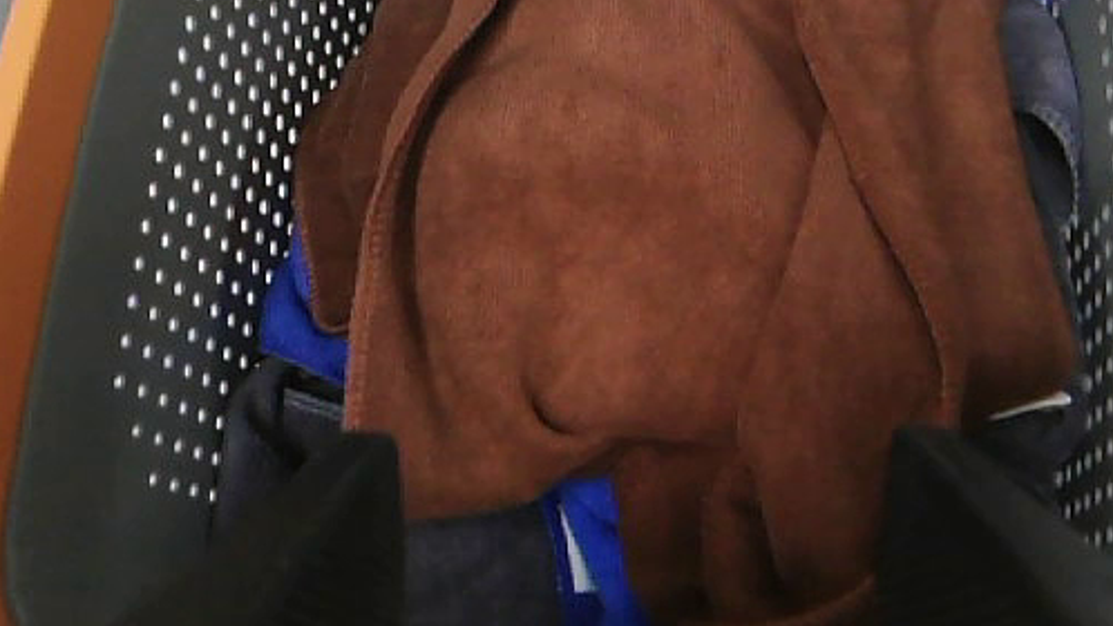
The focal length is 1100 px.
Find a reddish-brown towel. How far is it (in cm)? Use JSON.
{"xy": [664, 202], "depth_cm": 28.8}
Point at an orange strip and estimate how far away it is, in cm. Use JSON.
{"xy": [39, 179], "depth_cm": 24.8}
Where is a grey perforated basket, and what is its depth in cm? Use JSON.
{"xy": [195, 179], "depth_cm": 31.3}
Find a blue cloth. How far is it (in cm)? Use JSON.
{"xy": [293, 325], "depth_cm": 33.0}
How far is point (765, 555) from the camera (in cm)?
25.6
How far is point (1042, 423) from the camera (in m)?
0.276
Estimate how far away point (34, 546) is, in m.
0.236
